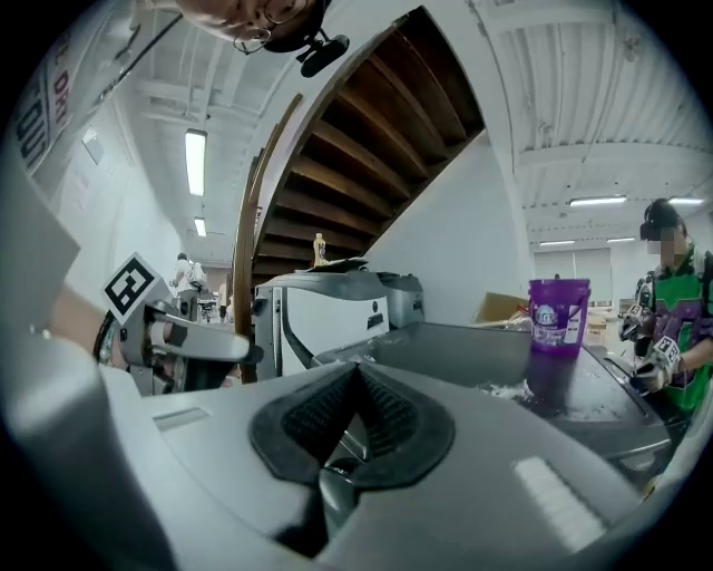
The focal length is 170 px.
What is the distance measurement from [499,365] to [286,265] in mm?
1868

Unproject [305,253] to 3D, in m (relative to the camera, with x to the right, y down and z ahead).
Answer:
(-0.565, -0.308, 1.745)

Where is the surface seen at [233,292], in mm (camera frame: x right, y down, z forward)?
(-1117, 92, 1302)

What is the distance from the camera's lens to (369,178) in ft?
4.266

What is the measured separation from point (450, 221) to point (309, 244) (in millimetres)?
1420

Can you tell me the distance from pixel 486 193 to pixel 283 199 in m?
1.682

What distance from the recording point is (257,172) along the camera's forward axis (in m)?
1.180

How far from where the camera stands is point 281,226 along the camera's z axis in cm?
133.8

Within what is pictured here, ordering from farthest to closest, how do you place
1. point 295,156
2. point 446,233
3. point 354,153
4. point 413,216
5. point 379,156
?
point 413,216
point 446,233
point 379,156
point 354,153
point 295,156

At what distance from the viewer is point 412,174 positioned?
1423mm

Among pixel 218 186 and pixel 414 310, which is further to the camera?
pixel 218 186

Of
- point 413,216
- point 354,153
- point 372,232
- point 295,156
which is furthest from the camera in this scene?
point 372,232

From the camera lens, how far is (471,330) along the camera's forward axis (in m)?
0.530

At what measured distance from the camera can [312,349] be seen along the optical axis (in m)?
0.599

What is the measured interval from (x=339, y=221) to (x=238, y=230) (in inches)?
36.75

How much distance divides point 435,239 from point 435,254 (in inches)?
5.92

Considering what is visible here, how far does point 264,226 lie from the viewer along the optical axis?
120.3 cm

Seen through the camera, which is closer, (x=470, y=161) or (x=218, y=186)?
(x=470, y=161)

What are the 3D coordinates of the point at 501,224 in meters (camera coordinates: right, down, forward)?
(1.179, -0.475, 1.099)

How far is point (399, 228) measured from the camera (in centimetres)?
174.9

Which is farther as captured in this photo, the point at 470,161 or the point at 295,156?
the point at 470,161

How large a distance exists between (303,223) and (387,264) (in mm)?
975

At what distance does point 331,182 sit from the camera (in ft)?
3.801
